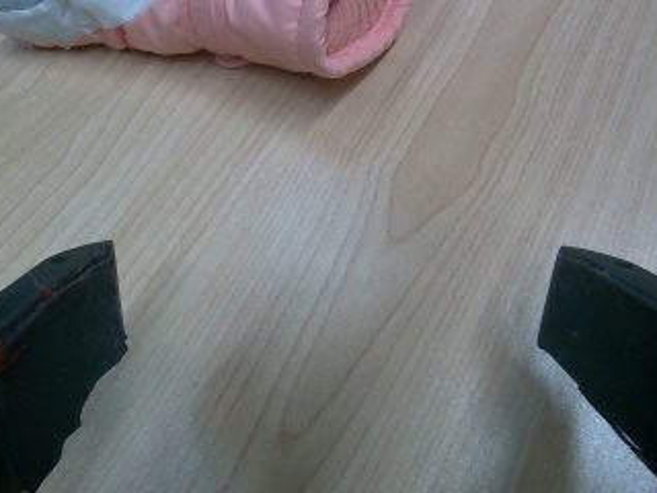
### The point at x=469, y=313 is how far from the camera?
Approximately 11.4 cm.

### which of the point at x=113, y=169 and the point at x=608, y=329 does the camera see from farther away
The point at x=113, y=169.

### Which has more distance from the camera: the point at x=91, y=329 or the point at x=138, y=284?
The point at x=138, y=284.

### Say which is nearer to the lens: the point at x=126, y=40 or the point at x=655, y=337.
The point at x=655, y=337.

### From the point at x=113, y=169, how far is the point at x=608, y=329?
Approximately 15.3 cm.

